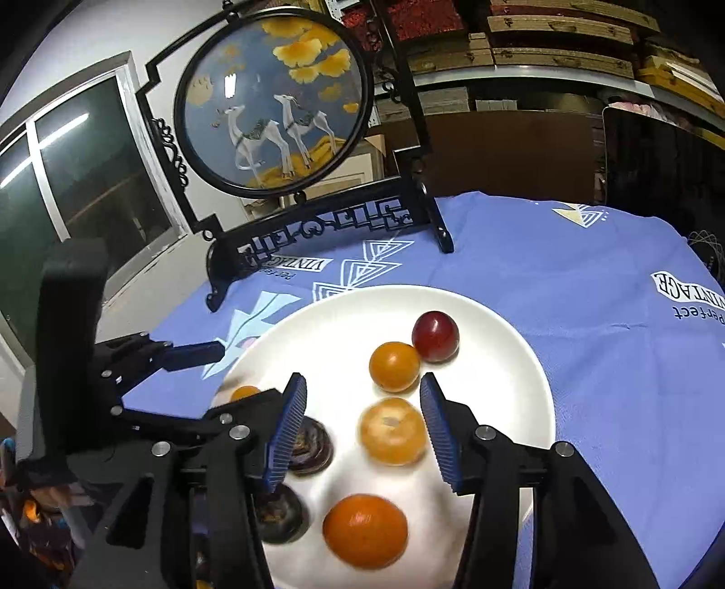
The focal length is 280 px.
How far apart are pixel x=442, y=538 and pixel x=219, y=261 in real space, point to point (mm)? Just the number.
475
Please estimate how far pixel x=312, y=350 lies from pixel x=575, y=439. [mm] Just the number.
233
What's the depth to pixel x=312, y=350 (mm)? Just the number.
258
What's the z-distance of pixel x=310, y=286 from the camera (mm)? Just the number.
373
Based on this photo, what's the distance between pixel x=181, y=392 and pixel x=310, y=286 (mm)? Just the number.
222
Tell me if pixel x=181, y=392 is nearer to the camera than 110 mm. Yes or no?
No
Looking at this photo, what's the depth of pixel x=524, y=251 (mm)? Just the number.
304
